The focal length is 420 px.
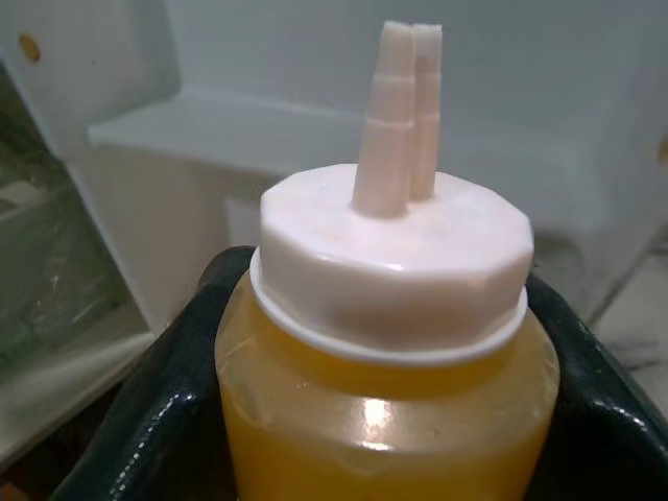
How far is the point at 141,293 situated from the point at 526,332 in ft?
1.273

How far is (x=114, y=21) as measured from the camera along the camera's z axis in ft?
0.887

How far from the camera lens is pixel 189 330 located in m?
0.060

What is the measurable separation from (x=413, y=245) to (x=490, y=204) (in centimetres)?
1.9

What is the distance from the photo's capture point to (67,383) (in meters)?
0.554

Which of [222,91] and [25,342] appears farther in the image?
[25,342]

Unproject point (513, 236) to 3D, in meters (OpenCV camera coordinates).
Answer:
(0.025, -0.001, 0.058)

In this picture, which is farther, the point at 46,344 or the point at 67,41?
the point at 46,344

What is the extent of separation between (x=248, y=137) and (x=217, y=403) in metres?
0.253

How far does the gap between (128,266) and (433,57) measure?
1.198ft

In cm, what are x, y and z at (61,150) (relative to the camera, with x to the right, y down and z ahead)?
(-18.2, -6.3, 27.8)

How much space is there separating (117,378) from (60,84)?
0.440m

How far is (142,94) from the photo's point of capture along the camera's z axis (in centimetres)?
30.1

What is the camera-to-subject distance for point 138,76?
295mm

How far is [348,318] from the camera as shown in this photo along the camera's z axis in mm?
53

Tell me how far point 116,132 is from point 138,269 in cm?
13.3

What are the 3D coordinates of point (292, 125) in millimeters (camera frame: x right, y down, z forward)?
(-29, -81, 284)

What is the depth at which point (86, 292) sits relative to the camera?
586 millimetres

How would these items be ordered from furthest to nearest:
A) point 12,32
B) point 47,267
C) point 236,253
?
point 47,267, point 12,32, point 236,253

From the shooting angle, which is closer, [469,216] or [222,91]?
[469,216]

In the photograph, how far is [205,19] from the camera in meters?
0.267

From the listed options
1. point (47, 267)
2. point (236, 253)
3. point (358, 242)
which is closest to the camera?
point (358, 242)

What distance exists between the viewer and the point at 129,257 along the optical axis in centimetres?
36.2
